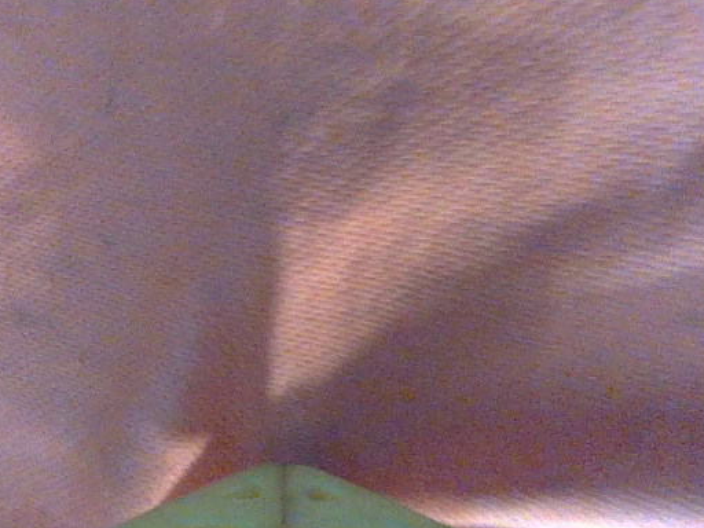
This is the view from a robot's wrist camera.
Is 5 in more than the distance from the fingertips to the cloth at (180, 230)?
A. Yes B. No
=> A
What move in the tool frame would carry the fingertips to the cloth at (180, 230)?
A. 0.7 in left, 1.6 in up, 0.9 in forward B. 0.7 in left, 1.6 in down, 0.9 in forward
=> A
